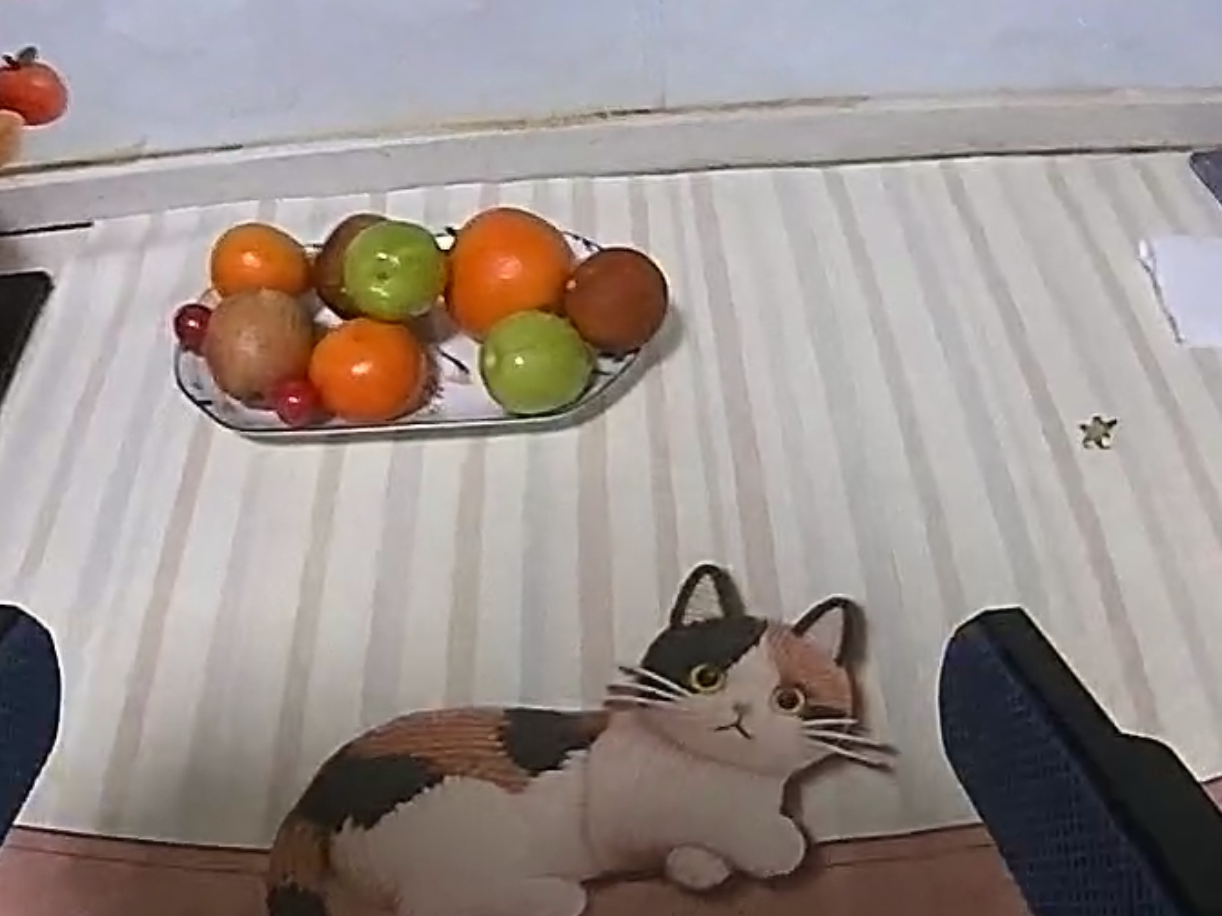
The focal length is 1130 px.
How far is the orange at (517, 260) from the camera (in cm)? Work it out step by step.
True size ≈ 7.0 cm
Edge pixels: (446, 285), (567, 243)
Apparent size = √((567 - 446)² + (285 - 243)²) = 128 px
Distance = focal length × true size / apparent size = 1130 × 7.0 / 128 = 61.8 cm
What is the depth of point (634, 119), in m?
0.76
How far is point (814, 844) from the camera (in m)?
0.42
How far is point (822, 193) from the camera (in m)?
0.74
